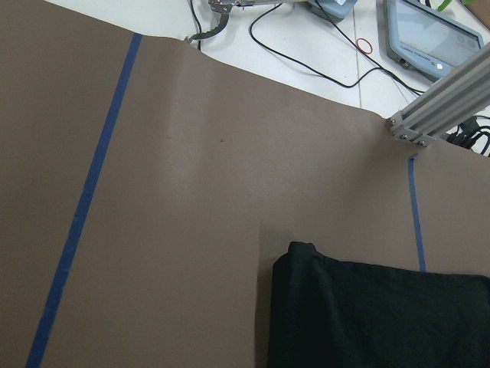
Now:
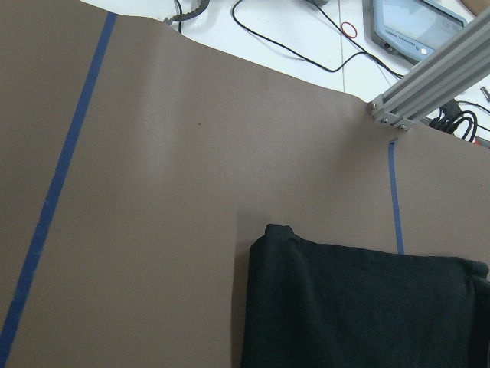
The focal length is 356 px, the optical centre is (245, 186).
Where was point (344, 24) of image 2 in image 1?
[360, 41]
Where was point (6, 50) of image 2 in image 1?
[37, 70]
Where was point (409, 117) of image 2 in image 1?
[428, 133]
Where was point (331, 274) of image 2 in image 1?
[353, 292]
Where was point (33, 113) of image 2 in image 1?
[62, 132]
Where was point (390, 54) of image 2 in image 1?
[406, 69]
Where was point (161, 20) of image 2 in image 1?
[182, 39]
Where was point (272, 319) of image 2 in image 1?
[296, 337]
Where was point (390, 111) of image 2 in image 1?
[410, 127]
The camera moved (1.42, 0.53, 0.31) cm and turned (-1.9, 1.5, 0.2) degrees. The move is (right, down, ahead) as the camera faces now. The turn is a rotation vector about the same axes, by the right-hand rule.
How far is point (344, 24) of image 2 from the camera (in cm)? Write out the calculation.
Match in image 1: (360, 41)
Lens distortion: small
Without the rotation = (360, 41) rotated by (1.9, -1.5, -0.2) degrees = (351, 28)
Disparity in x = 351 - 344 = 7 px, too small to triangulate
Estimated depth ≈ 76.7 cm
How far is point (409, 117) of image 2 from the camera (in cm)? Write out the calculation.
Match in image 1: (428, 133)
Lens distortion: small
Without the rotation = (428, 133) rotated by (1.9, -1.5, -0.2) degrees = (417, 121)
Disparity in x = 417 - 409 = 8 px, too small to triangulate
Estimated depth ≈ 51.2 cm
